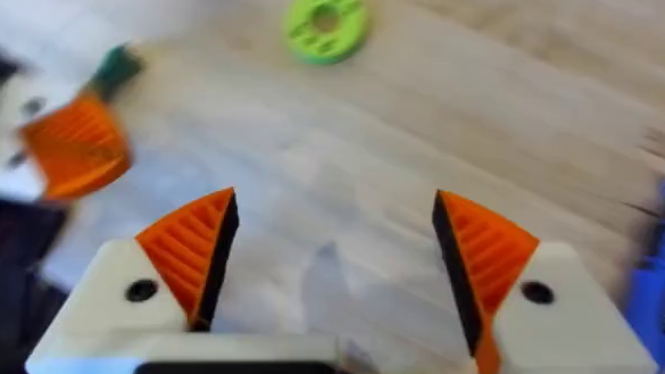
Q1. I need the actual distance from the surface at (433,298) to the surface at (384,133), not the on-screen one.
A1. around 18.0 cm

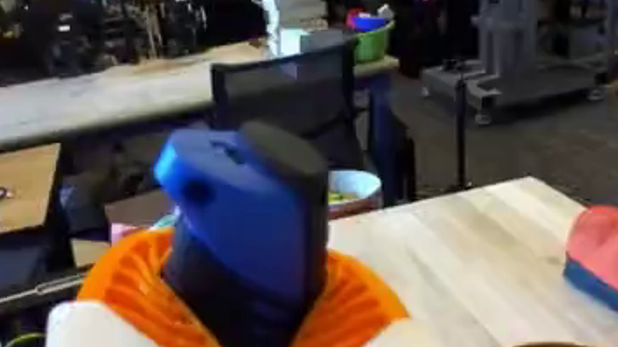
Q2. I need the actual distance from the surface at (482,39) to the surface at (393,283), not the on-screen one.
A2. around 378.1 cm

